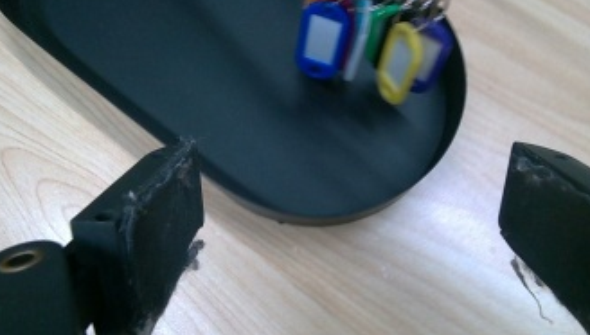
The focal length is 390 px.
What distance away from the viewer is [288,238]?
0.204 metres

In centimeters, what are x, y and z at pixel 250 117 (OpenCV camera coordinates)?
(-2.5, -2.8, 22.5)

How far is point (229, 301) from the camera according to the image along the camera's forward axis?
197mm

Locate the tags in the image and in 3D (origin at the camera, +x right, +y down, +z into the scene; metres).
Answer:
(369, 33), at (0.037, -0.065, 0.186)

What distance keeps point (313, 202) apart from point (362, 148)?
41 millimetres

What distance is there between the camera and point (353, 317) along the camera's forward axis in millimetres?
193

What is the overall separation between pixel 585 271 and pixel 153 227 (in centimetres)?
7.9

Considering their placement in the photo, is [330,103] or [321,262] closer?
[321,262]

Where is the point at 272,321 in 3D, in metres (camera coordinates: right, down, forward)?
(-0.010, 0.074, 0.194)

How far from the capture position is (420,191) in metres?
0.210

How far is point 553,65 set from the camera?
0.230m

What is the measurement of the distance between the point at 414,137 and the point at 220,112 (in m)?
0.111

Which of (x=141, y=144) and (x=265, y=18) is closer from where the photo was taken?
(x=141, y=144)

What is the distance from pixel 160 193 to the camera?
0.077 metres

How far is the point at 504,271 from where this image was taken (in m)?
0.197

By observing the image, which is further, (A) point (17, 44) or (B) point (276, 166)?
(A) point (17, 44)

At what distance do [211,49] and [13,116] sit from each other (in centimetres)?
11.7

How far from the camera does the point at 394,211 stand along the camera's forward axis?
0.207 meters
